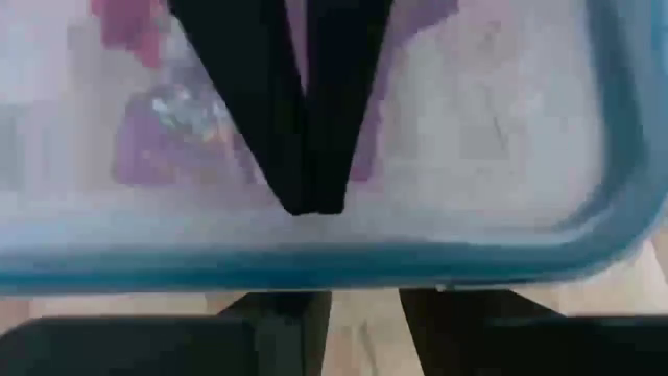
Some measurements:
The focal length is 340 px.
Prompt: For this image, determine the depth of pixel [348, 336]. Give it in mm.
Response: It's about 139 millimeters away.

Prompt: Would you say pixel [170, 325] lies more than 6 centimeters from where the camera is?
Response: no

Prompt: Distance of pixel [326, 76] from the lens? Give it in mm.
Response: About 76 millimeters from the camera.

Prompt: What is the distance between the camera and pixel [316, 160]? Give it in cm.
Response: 8.7 centimeters from the camera.

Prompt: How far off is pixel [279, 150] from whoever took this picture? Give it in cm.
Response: Roughly 8.6 centimeters from the viewpoint.

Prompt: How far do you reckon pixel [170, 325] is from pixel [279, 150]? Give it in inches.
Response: 2.2 inches or so.

